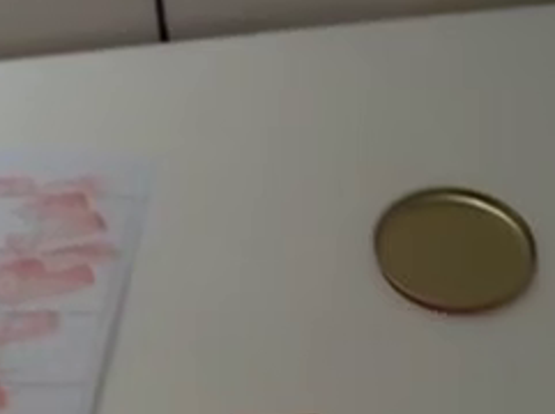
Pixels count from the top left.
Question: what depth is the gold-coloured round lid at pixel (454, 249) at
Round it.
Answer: 14 inches

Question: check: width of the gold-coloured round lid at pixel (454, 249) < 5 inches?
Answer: Yes

